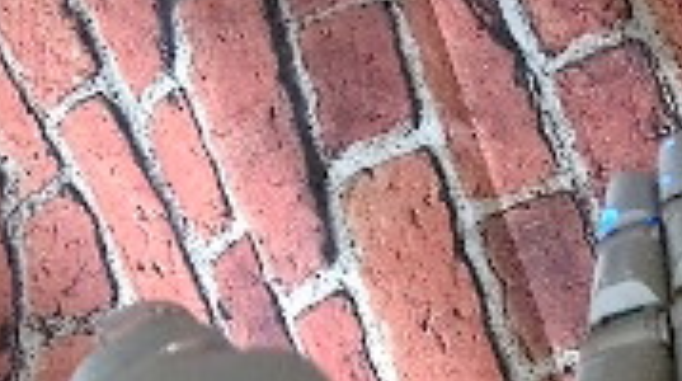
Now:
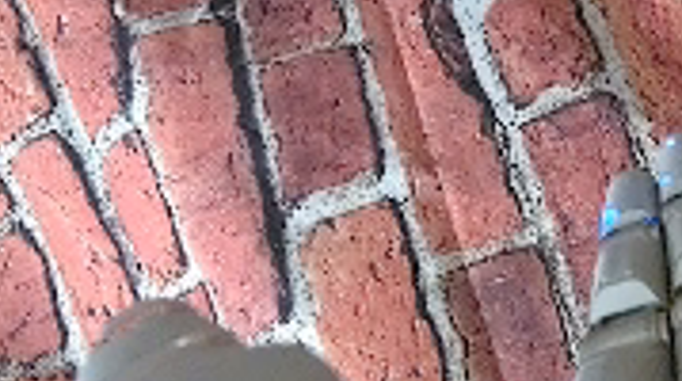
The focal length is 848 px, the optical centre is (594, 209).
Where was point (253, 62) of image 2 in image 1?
[290, 20]
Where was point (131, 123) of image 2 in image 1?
[175, 82]
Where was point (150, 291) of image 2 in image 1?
[196, 245]
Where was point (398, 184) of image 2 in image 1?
[434, 134]
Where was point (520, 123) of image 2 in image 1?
[551, 71]
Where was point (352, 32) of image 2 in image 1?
out of view
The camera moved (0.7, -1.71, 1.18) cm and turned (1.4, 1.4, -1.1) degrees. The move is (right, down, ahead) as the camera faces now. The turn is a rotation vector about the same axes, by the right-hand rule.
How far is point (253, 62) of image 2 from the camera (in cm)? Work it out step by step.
In image 1: (290, 20)
Lens distortion: small, but non-square pixels can throw off triangulation
Estimated depth ≈ 51.1 cm
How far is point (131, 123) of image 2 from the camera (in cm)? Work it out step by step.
In image 1: (175, 82)
Lens distortion: small, but non-square pixels can throw off triangulation
Estimated depth ≈ 51.4 cm
